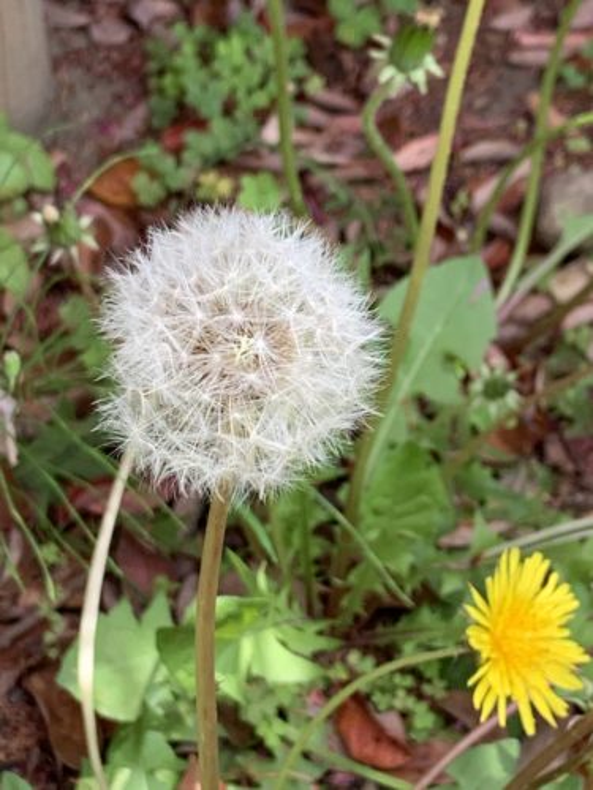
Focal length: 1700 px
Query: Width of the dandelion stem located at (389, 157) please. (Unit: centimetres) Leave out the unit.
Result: 0.4
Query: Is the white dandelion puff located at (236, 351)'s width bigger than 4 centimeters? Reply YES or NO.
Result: YES.
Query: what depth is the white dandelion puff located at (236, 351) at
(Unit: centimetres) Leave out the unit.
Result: 33.0
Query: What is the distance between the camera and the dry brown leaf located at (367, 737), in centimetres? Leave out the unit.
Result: 46.6
